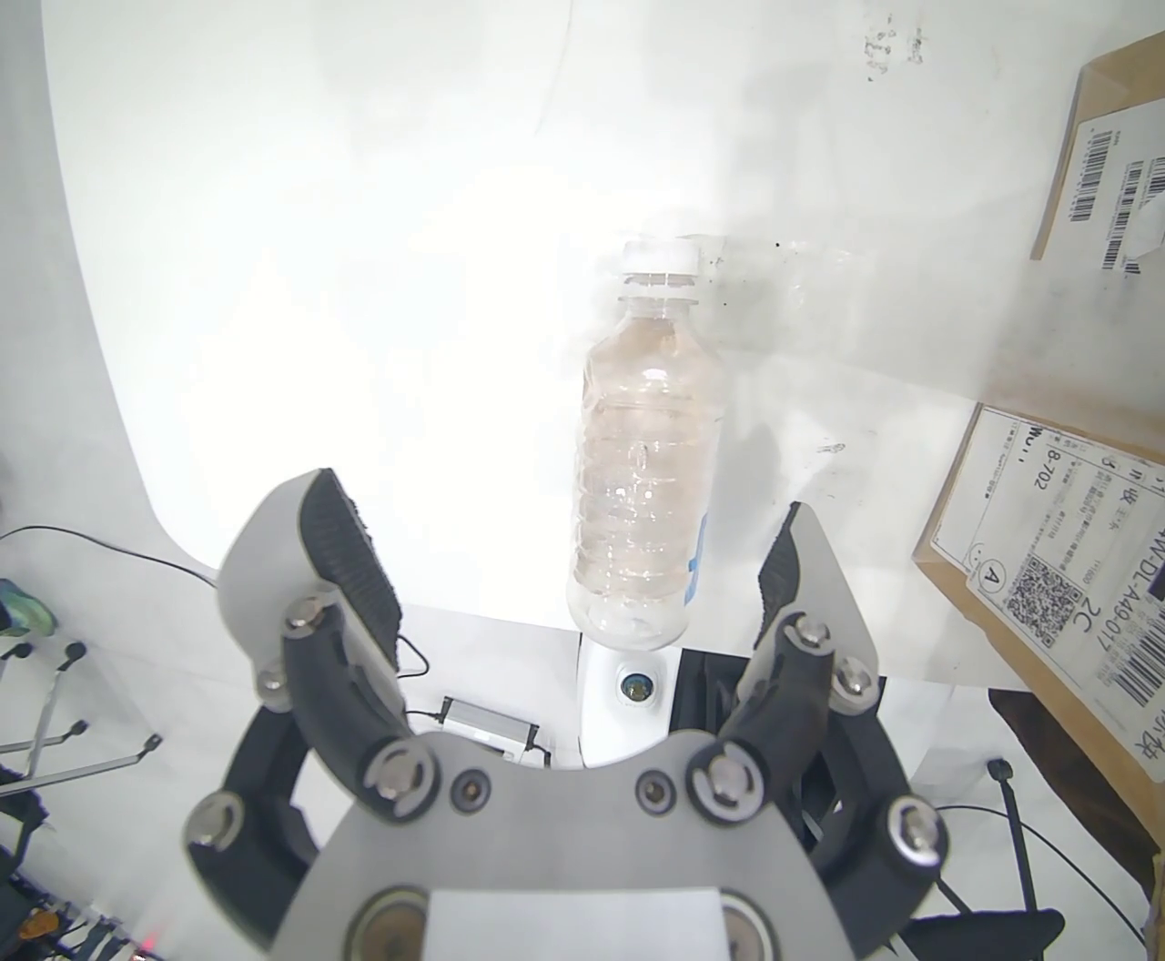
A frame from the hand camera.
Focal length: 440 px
Query: How wide must the gripper open to fit around the bottle at (653, 385) (mm)?
Result: 58 mm
Query: Quick question, how long is the bottle at (653, 385) (mm)?
Result: 176 mm
